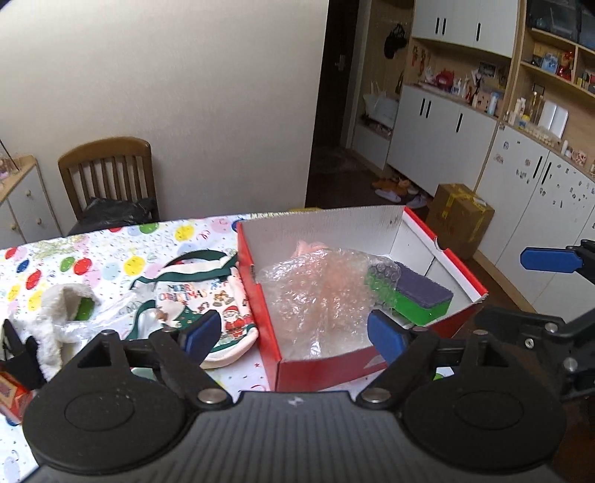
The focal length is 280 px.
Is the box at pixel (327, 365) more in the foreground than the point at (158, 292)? Yes.
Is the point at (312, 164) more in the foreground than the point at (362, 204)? No.
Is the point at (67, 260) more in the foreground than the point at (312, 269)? No.
